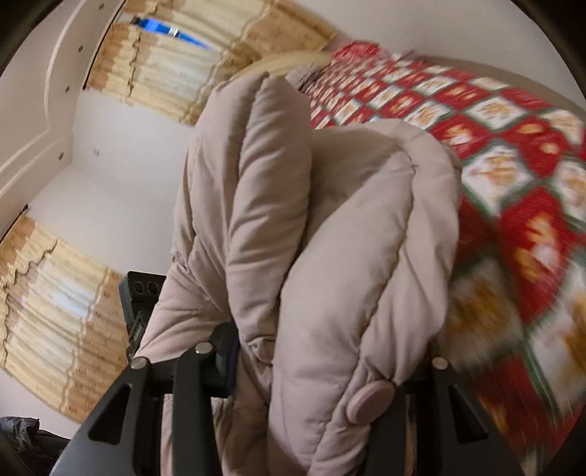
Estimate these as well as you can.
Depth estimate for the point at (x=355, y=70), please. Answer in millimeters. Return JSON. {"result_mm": 617}
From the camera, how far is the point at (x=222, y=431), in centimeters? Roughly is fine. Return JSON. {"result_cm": 7}
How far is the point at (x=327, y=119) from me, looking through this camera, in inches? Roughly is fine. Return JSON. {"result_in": 22}
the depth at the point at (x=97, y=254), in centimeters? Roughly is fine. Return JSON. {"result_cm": 155}
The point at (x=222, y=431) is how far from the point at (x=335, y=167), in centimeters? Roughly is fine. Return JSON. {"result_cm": 13}
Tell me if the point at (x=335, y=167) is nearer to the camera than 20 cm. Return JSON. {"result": true}
